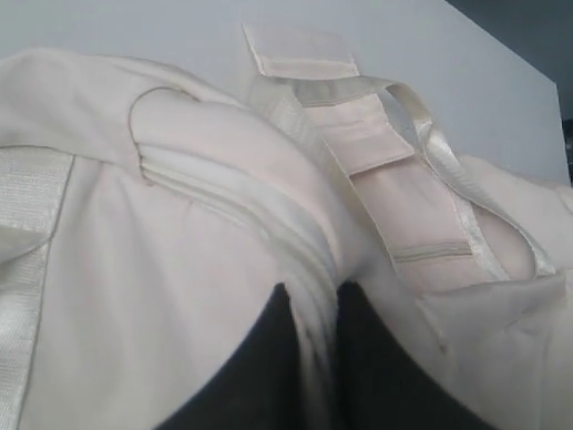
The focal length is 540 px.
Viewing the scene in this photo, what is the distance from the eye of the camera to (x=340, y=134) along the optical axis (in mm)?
369

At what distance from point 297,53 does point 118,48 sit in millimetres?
134

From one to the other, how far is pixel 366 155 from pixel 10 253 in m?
0.233

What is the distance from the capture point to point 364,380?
0.089m

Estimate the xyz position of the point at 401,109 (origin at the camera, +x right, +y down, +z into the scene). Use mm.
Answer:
(93, -85, 432)

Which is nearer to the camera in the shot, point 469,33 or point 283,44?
point 283,44

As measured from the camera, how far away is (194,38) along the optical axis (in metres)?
0.328

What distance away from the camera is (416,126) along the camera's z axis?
0.426 m

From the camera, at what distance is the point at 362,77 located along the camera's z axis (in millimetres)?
401

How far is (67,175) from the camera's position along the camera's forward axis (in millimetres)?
218

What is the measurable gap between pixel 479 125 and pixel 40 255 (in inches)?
19.07

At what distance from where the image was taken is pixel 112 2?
29.3 centimetres

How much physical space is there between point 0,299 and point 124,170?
0.063 meters

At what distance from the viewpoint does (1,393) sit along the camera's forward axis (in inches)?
7.69

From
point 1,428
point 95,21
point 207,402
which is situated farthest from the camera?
point 95,21

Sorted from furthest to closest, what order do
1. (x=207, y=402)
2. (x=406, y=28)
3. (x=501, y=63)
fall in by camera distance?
1. (x=501, y=63)
2. (x=406, y=28)
3. (x=207, y=402)

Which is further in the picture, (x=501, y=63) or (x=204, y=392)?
(x=501, y=63)

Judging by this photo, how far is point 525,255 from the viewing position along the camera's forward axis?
1.274 feet

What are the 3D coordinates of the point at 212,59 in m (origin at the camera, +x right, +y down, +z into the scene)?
(-0.046, -0.096, 0.334)

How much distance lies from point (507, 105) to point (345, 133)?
36.4cm

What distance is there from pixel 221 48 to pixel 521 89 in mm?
496

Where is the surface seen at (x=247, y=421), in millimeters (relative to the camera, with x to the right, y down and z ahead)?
(-5, 26, 73)

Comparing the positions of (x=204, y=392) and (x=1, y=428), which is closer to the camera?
(x=204, y=392)
